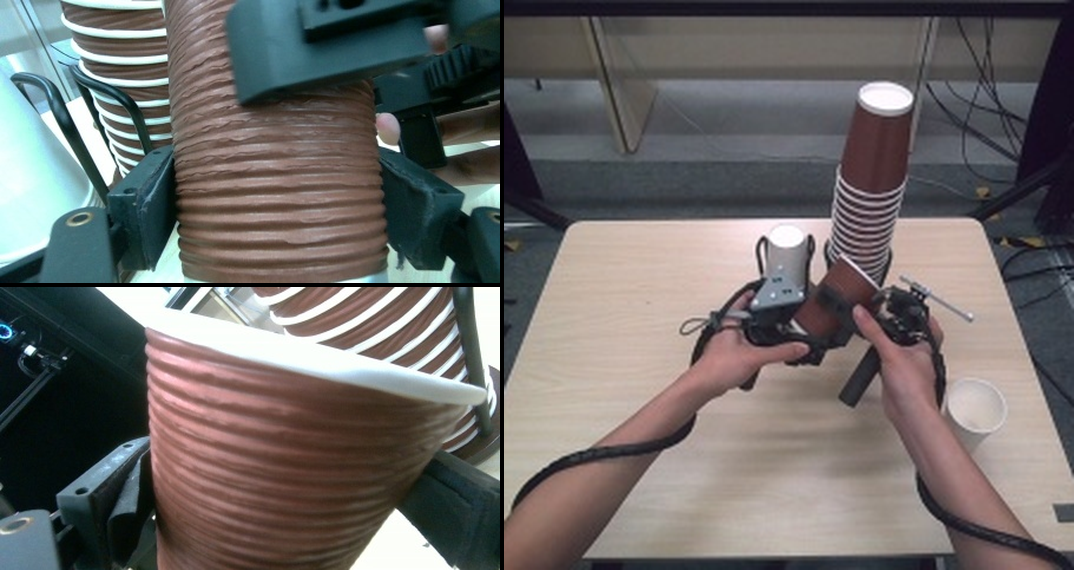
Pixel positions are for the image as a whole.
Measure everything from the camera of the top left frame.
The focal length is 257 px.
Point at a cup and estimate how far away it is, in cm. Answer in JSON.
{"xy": [277, 195], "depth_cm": 5.9}
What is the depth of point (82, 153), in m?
0.139
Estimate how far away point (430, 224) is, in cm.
6.6
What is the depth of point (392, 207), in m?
0.076
